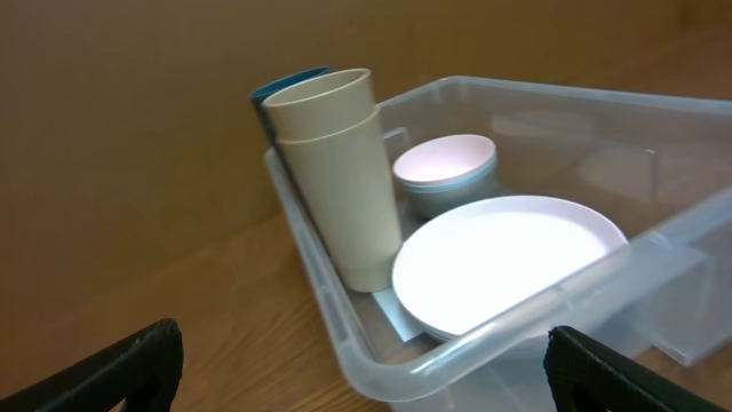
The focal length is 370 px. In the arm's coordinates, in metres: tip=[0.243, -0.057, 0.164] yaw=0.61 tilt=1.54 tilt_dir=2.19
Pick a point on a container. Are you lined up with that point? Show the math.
Container: pixel (638, 166)
Spot straight below the gripper: below the picture
Error right in the picture ≈ 0.199 m
Error up in the picture ≈ 0.209 m
Picture right, in the arm's axes = (cos(yaw), sin(yaw)) = (cos(0.61), sin(0.61)) = (0.820, 0.573)
Picture up, in the arm's axes = (-sin(yaw), cos(yaw)) = (-0.573, 0.820)
Move = error right × picture right + error up × picture up = 0.199 × (0.820, 0.573) + 0.209 × (-0.573, 0.820) = (0.043, 0.285) m
Target = tip + move = (0.243, -0.057) + (0.043, 0.285) = (0.286, 0.228) m
Length of the move = √(0.043² + 0.285²) = 0.288 m
Lined up (within 0.02 m)? 0.288 ≥ 0.02, so no
